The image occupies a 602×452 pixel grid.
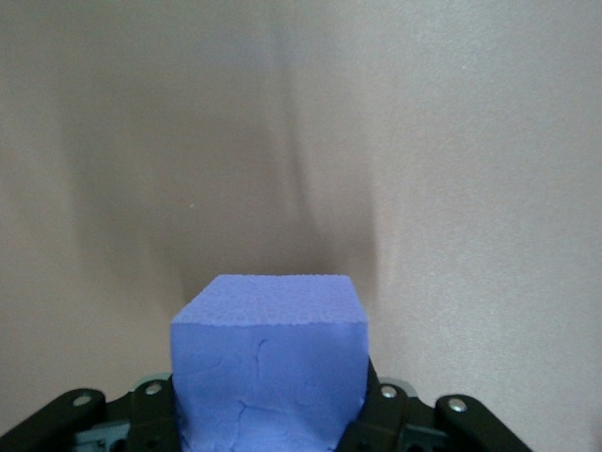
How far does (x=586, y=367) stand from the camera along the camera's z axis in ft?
0.55

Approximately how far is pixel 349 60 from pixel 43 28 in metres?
0.15

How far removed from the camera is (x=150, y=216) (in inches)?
7.25

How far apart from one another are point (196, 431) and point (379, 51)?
16.3 cm

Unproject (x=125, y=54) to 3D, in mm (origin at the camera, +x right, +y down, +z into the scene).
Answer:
(-86, -84, 174)

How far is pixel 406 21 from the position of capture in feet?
0.52

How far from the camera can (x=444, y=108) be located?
0.16m

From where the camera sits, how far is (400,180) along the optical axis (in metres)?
0.17

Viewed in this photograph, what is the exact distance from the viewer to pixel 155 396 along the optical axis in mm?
109

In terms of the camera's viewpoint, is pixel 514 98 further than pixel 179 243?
No

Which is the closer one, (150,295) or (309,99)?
(309,99)

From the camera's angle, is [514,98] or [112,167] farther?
[112,167]

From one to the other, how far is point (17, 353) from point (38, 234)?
0.07 metres

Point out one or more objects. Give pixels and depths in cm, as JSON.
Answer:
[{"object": "purple block", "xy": [269, 362], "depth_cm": 10.8}]

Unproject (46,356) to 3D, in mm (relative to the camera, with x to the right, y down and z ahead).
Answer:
(-145, 71, 204)

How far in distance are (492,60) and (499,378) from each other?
0.478 feet

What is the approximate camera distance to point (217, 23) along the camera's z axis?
6.56 inches

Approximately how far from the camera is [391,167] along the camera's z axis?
0.546 feet
